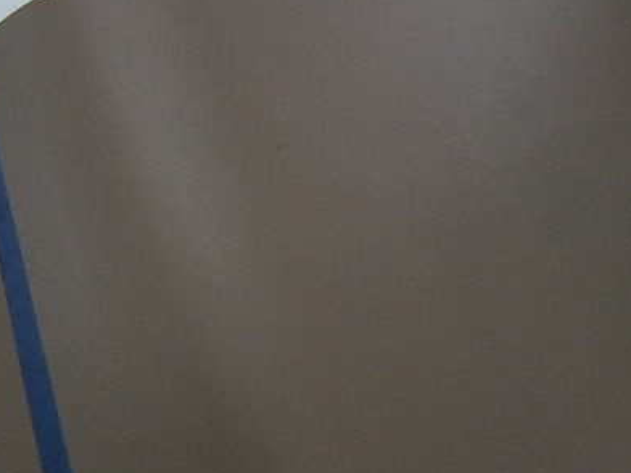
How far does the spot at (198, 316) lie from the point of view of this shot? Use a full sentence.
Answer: Relative to the camera, the spot at (198, 316) sits at a depth of 29.6 cm.
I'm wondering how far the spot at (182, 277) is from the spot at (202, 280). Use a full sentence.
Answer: Going straight from the spot at (202, 280) to the spot at (182, 277) covers 0.8 cm.
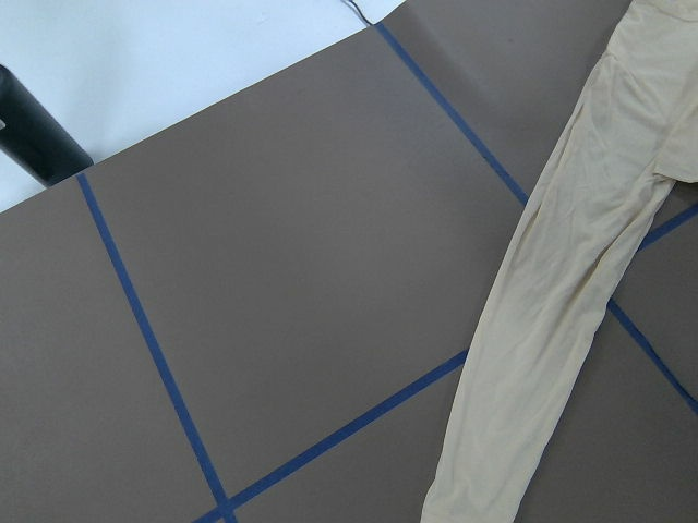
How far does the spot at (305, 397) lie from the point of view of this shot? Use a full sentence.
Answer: Relative to the camera, the spot at (305, 397) sits at a depth of 47.8 cm.
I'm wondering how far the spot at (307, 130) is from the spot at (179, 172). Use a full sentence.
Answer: Going straight from the spot at (179, 172) to the spot at (307, 130) covers 15.3 cm.
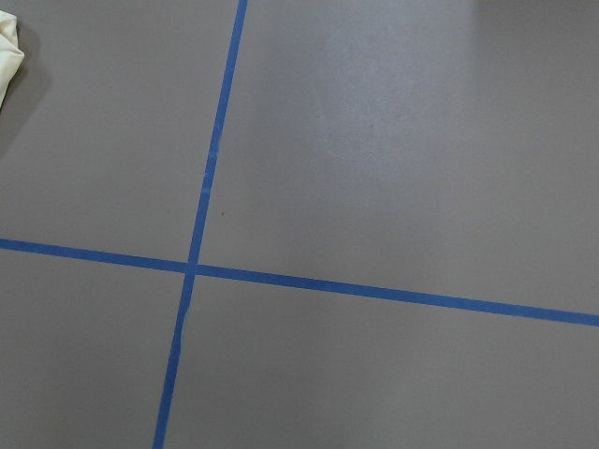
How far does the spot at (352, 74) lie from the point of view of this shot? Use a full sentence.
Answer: Relative to the camera, the spot at (352, 74) sits at a depth of 45.1 cm.
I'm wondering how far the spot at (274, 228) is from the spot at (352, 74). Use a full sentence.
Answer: Going straight from the spot at (352, 74) to the spot at (274, 228) covers 18.1 cm.
